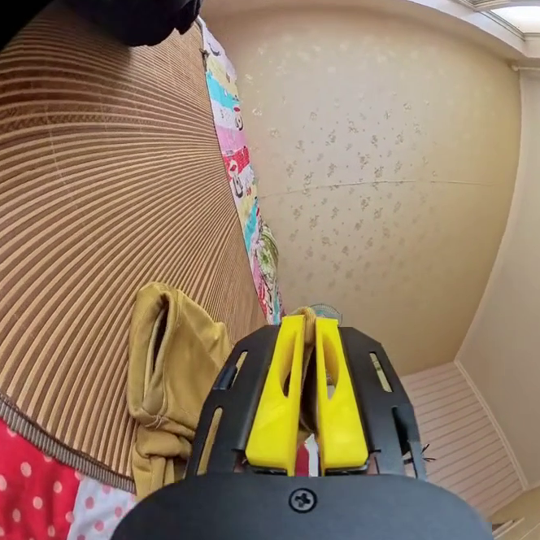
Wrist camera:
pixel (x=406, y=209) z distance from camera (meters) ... 1.72
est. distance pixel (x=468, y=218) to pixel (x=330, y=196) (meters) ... 1.45
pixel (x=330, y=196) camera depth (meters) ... 1.69
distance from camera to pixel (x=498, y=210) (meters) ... 1.64
